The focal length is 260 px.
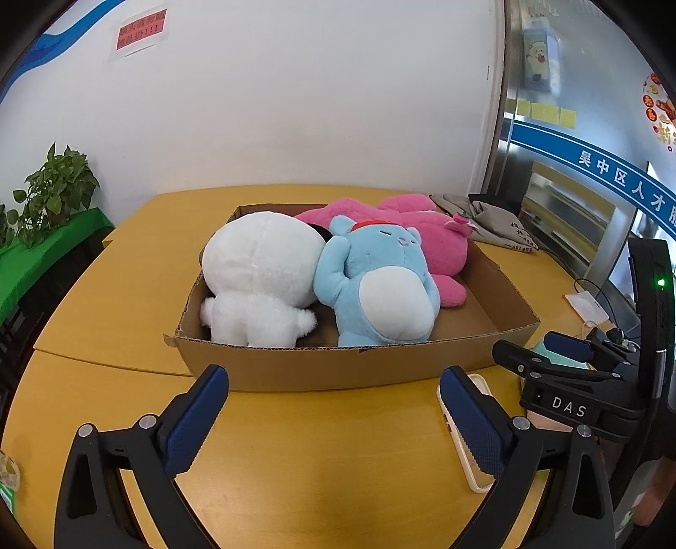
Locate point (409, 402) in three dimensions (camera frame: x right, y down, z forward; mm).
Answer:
(87, 129, 274)

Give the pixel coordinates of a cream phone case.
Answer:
[460,435]

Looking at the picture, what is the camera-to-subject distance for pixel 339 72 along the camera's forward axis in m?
0.652

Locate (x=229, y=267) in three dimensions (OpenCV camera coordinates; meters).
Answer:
(-0.111, -0.025, 0.260)

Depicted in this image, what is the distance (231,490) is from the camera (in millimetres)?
177

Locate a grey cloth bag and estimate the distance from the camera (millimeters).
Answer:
[494, 223], 676 millimeters

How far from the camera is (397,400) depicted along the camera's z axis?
0.276 metres

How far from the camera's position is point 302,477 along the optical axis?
0.655 feet

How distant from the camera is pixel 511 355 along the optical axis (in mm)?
147

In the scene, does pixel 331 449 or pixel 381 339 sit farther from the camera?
pixel 381 339

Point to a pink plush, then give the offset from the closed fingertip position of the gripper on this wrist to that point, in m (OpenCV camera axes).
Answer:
(427, 240), offset (0.149, -0.116, 0.261)

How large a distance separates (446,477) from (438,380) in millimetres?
128

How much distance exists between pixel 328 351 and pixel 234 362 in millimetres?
89

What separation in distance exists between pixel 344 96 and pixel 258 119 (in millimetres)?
308

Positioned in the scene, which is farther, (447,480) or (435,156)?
(435,156)

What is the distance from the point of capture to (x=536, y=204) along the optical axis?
2.450 feet

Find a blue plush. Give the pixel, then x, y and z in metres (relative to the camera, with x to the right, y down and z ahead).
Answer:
[375,291], at (0.043, 0.000, 0.270)

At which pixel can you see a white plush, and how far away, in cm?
(257, 275), 26.2 cm

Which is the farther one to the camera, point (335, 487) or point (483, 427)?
point (335, 487)

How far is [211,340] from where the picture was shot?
0.907 feet

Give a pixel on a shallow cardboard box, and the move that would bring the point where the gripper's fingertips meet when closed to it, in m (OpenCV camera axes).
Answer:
[338, 367], offset (0.004, 0.038, 0.111)

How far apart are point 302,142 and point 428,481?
0.964 m

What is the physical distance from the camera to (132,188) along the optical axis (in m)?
0.767
